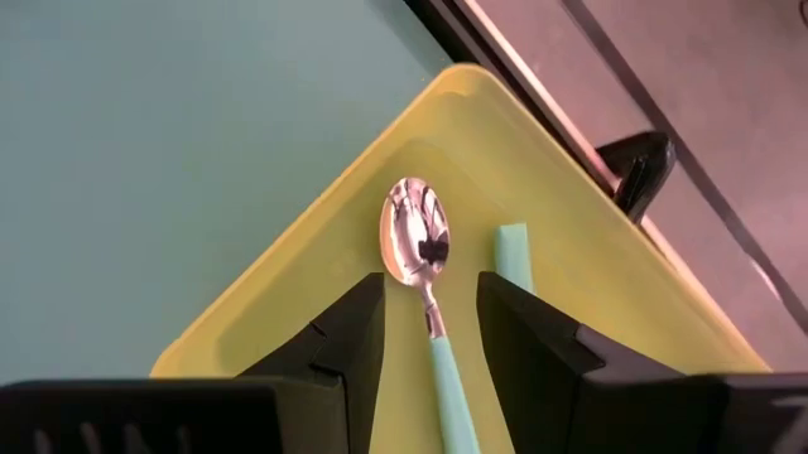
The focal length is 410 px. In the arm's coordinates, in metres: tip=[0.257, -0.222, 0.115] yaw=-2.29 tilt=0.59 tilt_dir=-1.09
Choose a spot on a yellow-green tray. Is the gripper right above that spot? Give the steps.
Yellow-green tray: at (316, 264)
Going straight down, the gripper lands at: (372, 300)
Gap right in the image ≈ -0.029 m
Gap up in the image ≈ 0.018 m
Image right, in the arm's axes = (cos(yaw), sin(yaw)) = (cos(-2.29), sin(-2.29)) = (-0.659, -0.752)
Image up, in the arm's axes = (-sin(yaw), cos(yaw)) = (0.752, -0.659)
Move = gap right × image right + gap up × image up = -0.029 × (-0.659, -0.752) + 0.018 × (0.752, -0.659) = (0.033, 0.010) m
Goal = tip + move = (0.257, -0.222) + (0.033, 0.010) = (0.290, -0.212) m
Length of the move = √(0.033² + 0.010²) = 0.034 m
Lined up (within 0.02 m)? 0.034 ≥ 0.02, so no
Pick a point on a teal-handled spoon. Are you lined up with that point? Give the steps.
Teal-handled spoon: at (423, 273)
Going straight down, the gripper lands at: (372, 300)
Gap right in the image ≈ 0.021 m
Gap up in the image ≈ 0.013 m
Image right, in the arm's axes = (cos(yaw), sin(yaw)) = (cos(-2.29), sin(-2.29)) = (-0.659, -0.752)
Image up, in the arm's axes = (-sin(yaw), cos(yaw)) = (0.752, -0.659)
Move = gap right × image right + gap up × image up = 0.021 × (-0.659, -0.752) + 0.013 × (0.752, -0.659) = (-0.004, -0.024) m
Goal = tip + move = (0.257, -0.222) + (-0.004, -0.024) = (0.253, -0.246) m
Length of the move = √((-0.004)² + (-0.024)²) = 0.024 m
Lined up (within 0.02 m)? 0.024 ≥ 0.02, so no
